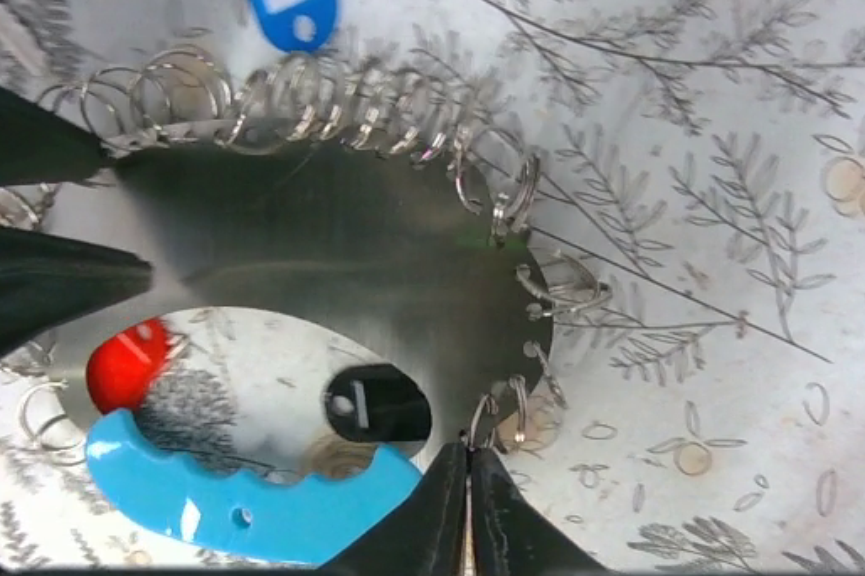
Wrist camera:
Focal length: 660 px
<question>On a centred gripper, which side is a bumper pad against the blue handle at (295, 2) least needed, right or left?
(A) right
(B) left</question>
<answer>(A) right</answer>
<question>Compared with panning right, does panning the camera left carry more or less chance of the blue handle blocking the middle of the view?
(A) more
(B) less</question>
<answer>(A) more</answer>
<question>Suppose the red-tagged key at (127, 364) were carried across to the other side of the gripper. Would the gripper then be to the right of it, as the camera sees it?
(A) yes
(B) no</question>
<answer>(B) no</answer>
